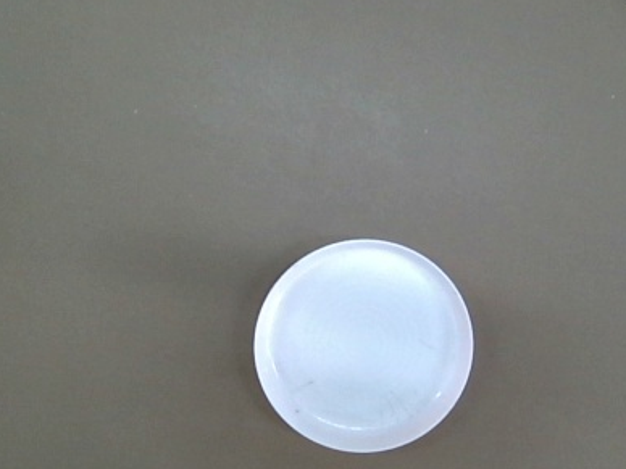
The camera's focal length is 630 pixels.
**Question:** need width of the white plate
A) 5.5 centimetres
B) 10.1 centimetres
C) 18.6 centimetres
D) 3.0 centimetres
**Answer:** C)

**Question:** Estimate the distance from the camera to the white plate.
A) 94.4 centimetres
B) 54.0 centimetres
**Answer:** B)

